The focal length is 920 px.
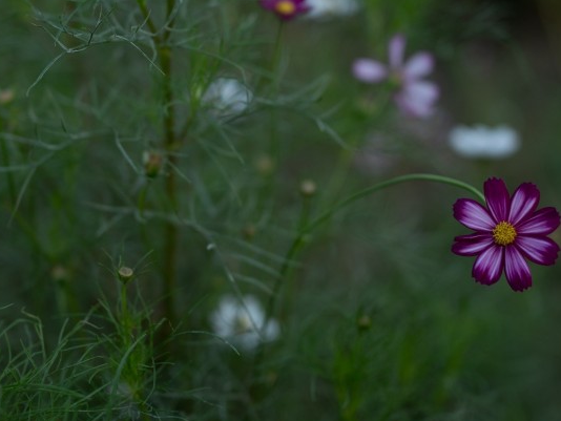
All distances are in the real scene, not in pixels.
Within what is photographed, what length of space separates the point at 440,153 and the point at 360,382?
101 centimetres

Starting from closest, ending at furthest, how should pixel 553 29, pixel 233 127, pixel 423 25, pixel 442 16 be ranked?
pixel 233 127, pixel 423 25, pixel 442 16, pixel 553 29

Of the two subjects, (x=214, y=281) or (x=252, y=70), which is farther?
(x=214, y=281)

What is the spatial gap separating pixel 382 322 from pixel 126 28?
0.46m

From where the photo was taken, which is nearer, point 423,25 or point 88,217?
point 88,217

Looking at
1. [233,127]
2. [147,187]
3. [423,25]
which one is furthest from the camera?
[423,25]

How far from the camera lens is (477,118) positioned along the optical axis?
2175mm

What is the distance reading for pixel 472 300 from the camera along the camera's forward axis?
1.44 meters

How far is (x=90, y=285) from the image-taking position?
1164 millimetres

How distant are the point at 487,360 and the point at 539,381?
19 cm

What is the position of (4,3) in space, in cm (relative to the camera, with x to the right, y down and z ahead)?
(-39, -29, 129)

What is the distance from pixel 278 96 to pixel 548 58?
193 centimetres

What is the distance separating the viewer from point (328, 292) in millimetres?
1299

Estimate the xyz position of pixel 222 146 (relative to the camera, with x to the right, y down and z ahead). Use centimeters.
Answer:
(-8, -9, 126)

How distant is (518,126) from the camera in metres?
2.24

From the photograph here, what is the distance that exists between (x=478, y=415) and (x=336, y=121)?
447 millimetres

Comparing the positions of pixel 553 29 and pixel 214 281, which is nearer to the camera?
pixel 214 281

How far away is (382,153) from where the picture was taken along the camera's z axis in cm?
119

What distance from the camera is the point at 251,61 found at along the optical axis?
4.07 feet

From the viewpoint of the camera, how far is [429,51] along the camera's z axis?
1457 millimetres

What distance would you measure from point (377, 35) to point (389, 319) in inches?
15.5

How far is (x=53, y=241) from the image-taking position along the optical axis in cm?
103

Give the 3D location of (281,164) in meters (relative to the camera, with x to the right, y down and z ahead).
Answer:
(0.00, -0.08, 1.49)
